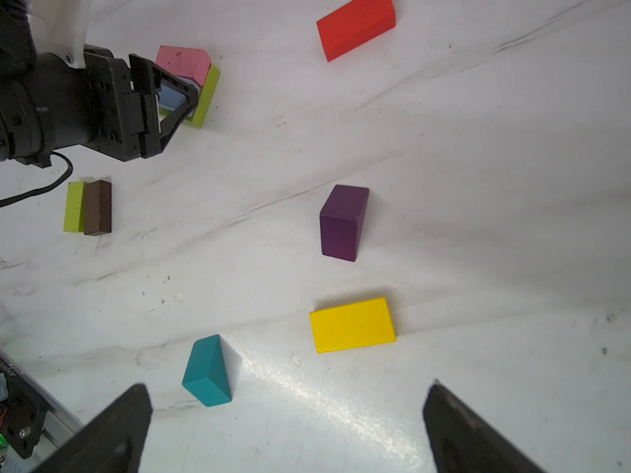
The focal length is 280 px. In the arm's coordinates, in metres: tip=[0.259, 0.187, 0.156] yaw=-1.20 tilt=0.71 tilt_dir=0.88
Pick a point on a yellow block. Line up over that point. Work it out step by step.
Yellow block: at (358, 325)
Going straight down, the gripper lands at: (349, 332)
Gap right in the image: about 0.007 m
Gap up in the image: about 0.006 m
Image right, in the arm's axes = (cos(yaw), sin(yaw)) = (cos(-1.20), sin(-1.20)) = (0.362, -0.932)
Image up, in the arm's axes = (-sin(yaw), cos(yaw)) = (0.932, 0.362)
Move = gap right * image right + gap up * image up = 0.007 * (0.362, -0.932) + 0.006 * (0.932, 0.362) = (0.008, -0.004) m
New position = tip + move = (0.259, 0.187) + (0.008, -0.004) = (0.267, 0.183) m
Length of the move = sqrt(0.008^2 + (-0.004)^2) = 0.009 m
Lined up before the move (within 0.02 m)? 0.009 < 0.02, so yes
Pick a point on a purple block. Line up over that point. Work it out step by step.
Purple block: at (344, 209)
Going straight down, the gripper lands at: (349, 332)
Gap right in the image: about 0.001 m
Gap up in the image: about 0.088 m
Image right, in the arm's axes = (cos(yaw), sin(yaw)) = (cos(-1.20), sin(-1.20)) = (0.362, -0.932)
Image up, in the arm's axes = (-sin(yaw), cos(yaw)) = (0.932, 0.362)
Move = gap right * image right + gap up * image up = 0.001 * (0.362, -0.932) + 0.088 * (0.932, 0.362) = (0.082, 0.031) m
New position = tip + move = (0.259, 0.187) + (0.082, 0.031) = (0.341, 0.218) m
Length of the move = sqrt(0.082^2 + 0.031^2) = 0.088 m
Lined up before the move (within 0.02 m)? 0.088 >= 0.02, so no
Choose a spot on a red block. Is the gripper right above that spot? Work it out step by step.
Red block: at (360, 19)
Going straight down, the gripper lands at: (349, 332)
Gap right in the image: about 0.019 m
Gap up in the image: about 0.237 m
Image right, in the arm's axes = (cos(yaw), sin(yaw)) = (cos(-1.20), sin(-1.20)) = (0.362, -0.932)
Image up, in the arm's axes = (-sin(yaw), cos(yaw)) = (0.932, 0.362)
Move = gap right * image right + gap up * image up = 0.019 * (0.362, -0.932) + 0.237 * (0.932, 0.362) = (0.228, 0.068) m
New position = tip + move = (0.259, 0.187) + (0.228, 0.068) = (0.487, 0.255) m
Length of the move = sqrt(0.228^2 + 0.068^2) = 0.238 m
Lined up (within 0.02 m)? 0.238 >= 0.02, so no
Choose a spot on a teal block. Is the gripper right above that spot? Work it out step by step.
Teal block: at (206, 384)
Going straight down, the gripper lands at: (349, 332)
Gap right in the image: about -0.125 m
Gap up in the image: about -0.047 m
Image right, in the arm's axes = (cos(yaw), sin(yaw)) = (cos(-1.20), sin(-1.20)) = (0.362, -0.932)
Image up, in the arm's axes = (-sin(yaw), cos(yaw)) = (0.932, 0.362)
Move = gap right * image right + gap up * image up = -0.125 * (0.362, -0.932) + (-0.047) * (0.932, 0.362) = (-0.089, 0.099) m
New position = tip + move = (0.259, 0.187) + (-0.089, 0.099) = (0.170, 0.286) m
Length of the move = sqrt((-0.089)^2 + 0.099^2) = 0.133 m
Lined up (within 0.02 m)? 0.133 >= 0.02, so no
